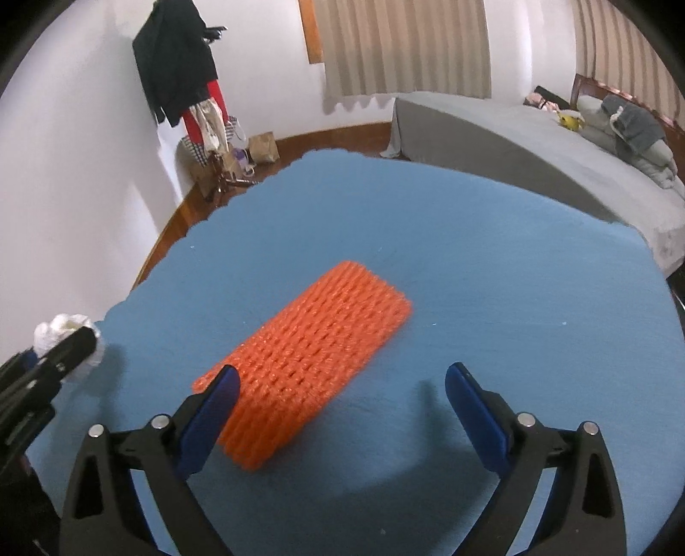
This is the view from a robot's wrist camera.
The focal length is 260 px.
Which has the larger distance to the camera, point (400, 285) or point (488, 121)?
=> Point (488, 121).
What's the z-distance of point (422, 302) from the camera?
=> 166 millimetres.
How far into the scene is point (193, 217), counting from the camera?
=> 1449 millimetres.
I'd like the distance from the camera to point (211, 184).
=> 1516 millimetres.
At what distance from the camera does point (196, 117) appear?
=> 981 millimetres.
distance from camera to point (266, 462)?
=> 108 millimetres.
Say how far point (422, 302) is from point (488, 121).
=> 1096 millimetres.
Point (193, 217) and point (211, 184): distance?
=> 263 millimetres.
